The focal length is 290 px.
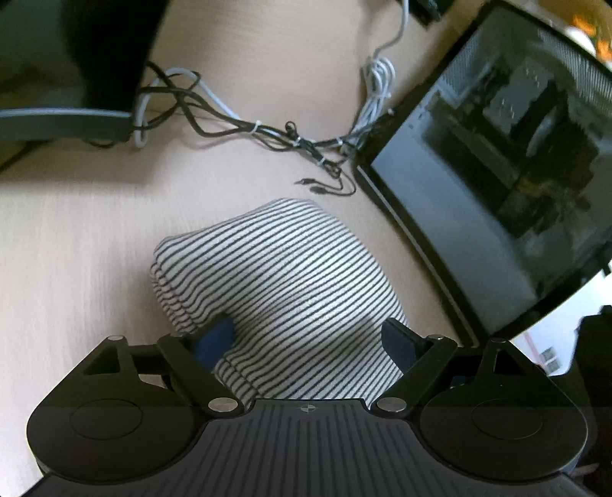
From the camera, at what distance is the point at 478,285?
1.047 ft

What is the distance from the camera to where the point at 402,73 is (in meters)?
0.386

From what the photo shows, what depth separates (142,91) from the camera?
19.9 centimetres

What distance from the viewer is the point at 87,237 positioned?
0.168 meters

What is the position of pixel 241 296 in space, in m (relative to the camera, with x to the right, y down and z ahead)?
(-0.031, 0.021, 0.134)

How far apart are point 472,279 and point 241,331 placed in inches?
12.29

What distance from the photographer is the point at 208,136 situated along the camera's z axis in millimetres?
293

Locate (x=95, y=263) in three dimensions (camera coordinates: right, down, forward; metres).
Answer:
(-0.147, 0.008, 0.161)

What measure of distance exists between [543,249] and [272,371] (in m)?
0.326

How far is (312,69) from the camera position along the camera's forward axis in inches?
13.48

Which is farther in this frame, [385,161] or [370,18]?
[385,161]

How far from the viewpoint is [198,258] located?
0.137m

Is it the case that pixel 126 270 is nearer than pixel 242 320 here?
No

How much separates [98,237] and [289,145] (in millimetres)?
301

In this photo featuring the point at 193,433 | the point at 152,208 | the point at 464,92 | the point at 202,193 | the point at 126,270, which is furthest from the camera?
the point at 464,92

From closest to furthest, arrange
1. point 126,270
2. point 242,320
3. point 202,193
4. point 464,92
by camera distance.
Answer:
point 242,320, point 126,270, point 202,193, point 464,92

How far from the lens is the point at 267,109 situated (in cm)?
36.7

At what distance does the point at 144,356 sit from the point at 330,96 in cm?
42.4

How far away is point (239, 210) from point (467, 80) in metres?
0.366

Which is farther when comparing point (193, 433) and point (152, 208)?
point (152, 208)

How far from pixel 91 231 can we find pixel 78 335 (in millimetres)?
82

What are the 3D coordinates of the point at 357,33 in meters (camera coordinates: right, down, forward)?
(0.070, -0.306, 0.313)

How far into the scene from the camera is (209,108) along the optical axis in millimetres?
288
